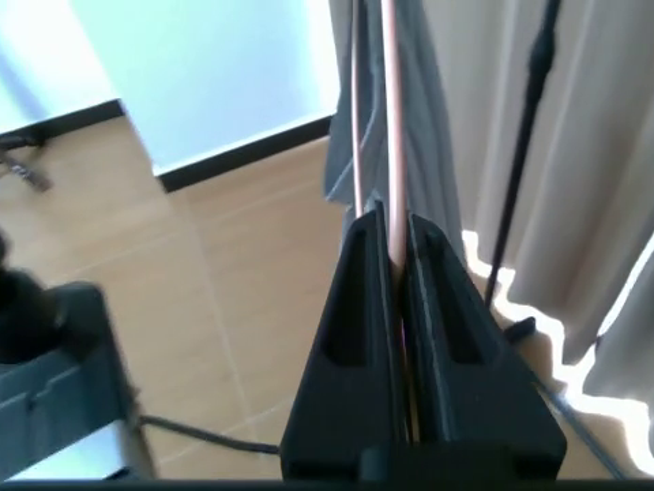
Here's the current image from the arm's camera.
Report the depth value at the surface at (312, 258).
Answer: 1.46 metres
please estimate depth for the surface at (252, 314)
Answer: 1.37 metres
camera to the surface at (25, 112) distance pls
Answer: 2.25 metres
How far off is the surface at (45, 214) from whoever took this picture?
Answer: 1.91 metres
What distance separates the surface at (17, 172) from the camera?
Answer: 2.05 metres
